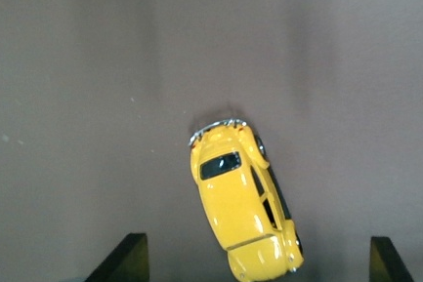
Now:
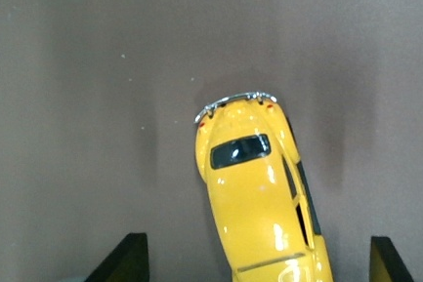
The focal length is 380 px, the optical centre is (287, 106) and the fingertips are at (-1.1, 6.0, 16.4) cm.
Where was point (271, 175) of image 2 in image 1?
[244, 180]
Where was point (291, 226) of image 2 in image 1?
[260, 216]
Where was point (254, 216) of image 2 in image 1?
[234, 210]
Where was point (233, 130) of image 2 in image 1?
[215, 150]
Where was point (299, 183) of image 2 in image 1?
[266, 184]
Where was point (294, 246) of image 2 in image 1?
[264, 229]
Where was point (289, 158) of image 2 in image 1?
[257, 166]
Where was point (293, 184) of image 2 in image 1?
[260, 185]
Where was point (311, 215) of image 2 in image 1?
[279, 205]
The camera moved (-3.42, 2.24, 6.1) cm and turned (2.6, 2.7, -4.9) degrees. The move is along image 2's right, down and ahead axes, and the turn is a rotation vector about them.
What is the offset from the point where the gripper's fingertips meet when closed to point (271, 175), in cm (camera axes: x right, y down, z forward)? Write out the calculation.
In image 1: (244, 180)
Lens distortion: small
Corrected for the turn = (244, 180) rotated by (-2.6, -2.7, 4.9) degrees = (218, 194)
Disparity in x = 218 - 271 = -53 px
Pixels from centre = 218 - 287 = -69 px
Depth = (focal length * move right - pixels from centre * move ahead) / disparity = (380 * (-3.42) - (-69) * 6.1) / (-53) = (-1299.6 - (-420.9)) / (-53) = -878.7 / (-53) = 16.6 cm
Right of the camera = (x - centre x) * depth / focal length = (271 - 287) * 16.6 / 380 = -0.7 cm
Down from the camera = (y - centre y) * depth / focal length = (175 - 106) * 16.6 / 380 = 3.0 cm
From the fingertips = (right, down, depth) - fingertips = (-0.7, 3.0, 16.6) - (-1.1, 6.0, 16.4) = (0.4, -3.0, 0.2) cm
Would closing now pinch that exact spot? no
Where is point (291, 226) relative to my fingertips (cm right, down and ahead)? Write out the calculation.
In image 1: (260, 216)
Lens distortion: small
Corrected for the turn = (260, 216) rotated by (-2.6, -2.7, 4.9) degrees = (231, 232)
Disparity in x = 231 - 291 = -60 px
Pixels from centre = 231 - 287 = -56 px
Depth = (focal length * move right - pixels from centre * move ahead) / disparity = (380 * (-3.42) - (-56) * 6.1) / (-60) = (-1299.6 - (-341.6)) / (-60) = -958 / (-60) = 16.0 cm
Right of the camera = (x - centre x) * depth / focal length = (291 - 287) * 16.0 / 380 = 0.2 cm
Down from the camera = (y - centre y) * depth / focal length = (226 - 106) * 16.0 / 380 = 5.1 cm
From the fingertips = (right, down, depth) - fingertips = (0.2, 5.1, 16.0) - (-1.1, 6.0, 16.4) = (1.3, -0.9, -0.4) cm
Would closing now pinch that exact spot? yes
